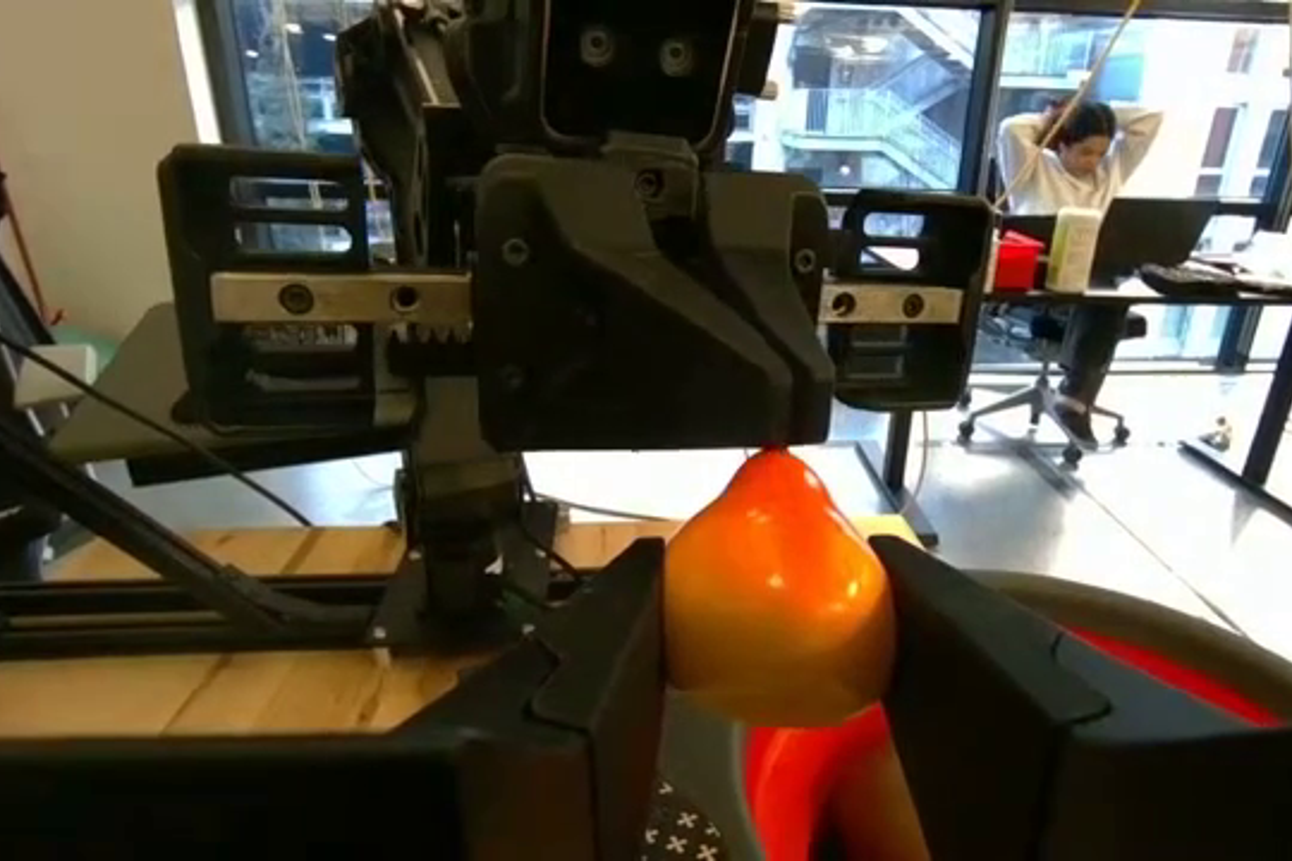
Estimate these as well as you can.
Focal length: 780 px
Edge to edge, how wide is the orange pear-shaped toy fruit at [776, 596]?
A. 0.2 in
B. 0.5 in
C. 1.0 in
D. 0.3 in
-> C
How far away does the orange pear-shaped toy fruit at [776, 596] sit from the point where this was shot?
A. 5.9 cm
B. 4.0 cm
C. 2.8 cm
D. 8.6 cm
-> D
